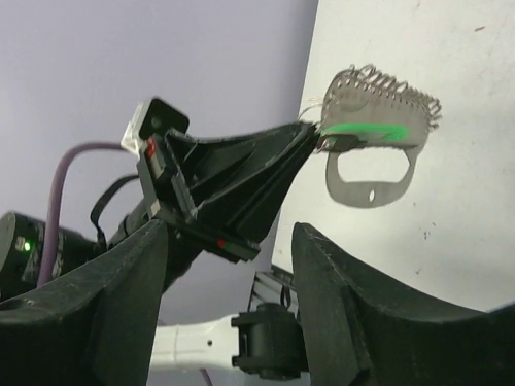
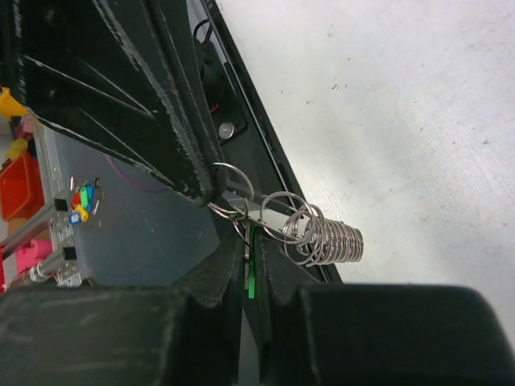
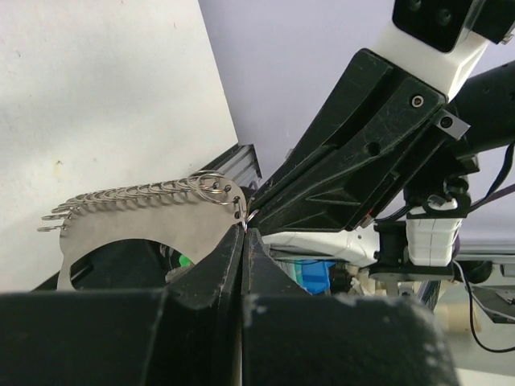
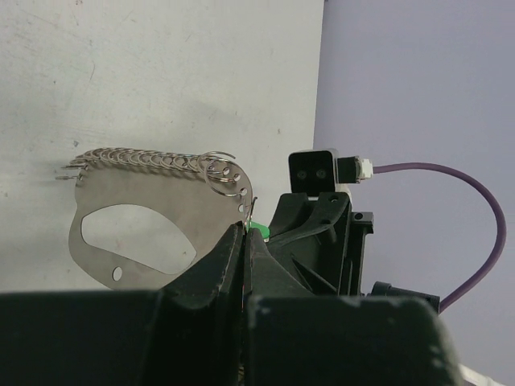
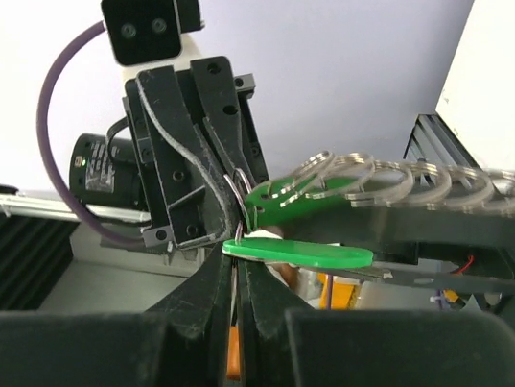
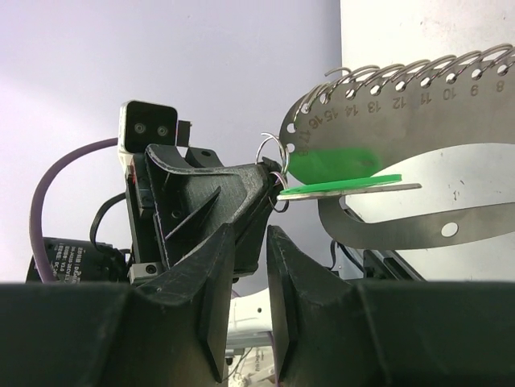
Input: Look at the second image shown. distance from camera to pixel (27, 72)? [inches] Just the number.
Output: 4.5
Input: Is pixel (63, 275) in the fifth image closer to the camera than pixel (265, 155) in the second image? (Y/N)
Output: N
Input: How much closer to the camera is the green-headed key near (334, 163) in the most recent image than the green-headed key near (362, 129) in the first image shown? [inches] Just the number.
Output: 2.6
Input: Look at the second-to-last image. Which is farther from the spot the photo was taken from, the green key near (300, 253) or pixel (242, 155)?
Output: pixel (242, 155)
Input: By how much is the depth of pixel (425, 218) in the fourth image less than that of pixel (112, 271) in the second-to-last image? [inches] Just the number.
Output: 120.9
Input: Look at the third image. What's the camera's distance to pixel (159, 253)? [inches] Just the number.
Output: 19.1
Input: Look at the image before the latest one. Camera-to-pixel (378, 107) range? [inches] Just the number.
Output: 27.2
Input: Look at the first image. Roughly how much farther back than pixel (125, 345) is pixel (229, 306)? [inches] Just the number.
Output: 28.9
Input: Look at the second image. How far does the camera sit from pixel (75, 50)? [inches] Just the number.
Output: 4.6
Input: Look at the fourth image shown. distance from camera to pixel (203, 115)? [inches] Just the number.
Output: 16.6
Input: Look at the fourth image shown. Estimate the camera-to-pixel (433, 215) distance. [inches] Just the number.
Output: 26.5
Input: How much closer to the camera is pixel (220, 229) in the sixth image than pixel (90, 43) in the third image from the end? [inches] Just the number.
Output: 5.9
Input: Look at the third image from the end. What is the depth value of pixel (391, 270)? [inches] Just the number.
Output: 28.0
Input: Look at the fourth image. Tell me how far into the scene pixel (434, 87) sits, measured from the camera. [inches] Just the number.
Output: 26.8
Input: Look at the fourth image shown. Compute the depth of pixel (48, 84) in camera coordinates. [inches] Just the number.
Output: 10.1
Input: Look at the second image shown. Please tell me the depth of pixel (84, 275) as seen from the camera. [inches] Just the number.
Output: 26.9
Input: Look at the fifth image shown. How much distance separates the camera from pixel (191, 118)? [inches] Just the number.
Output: 7.6
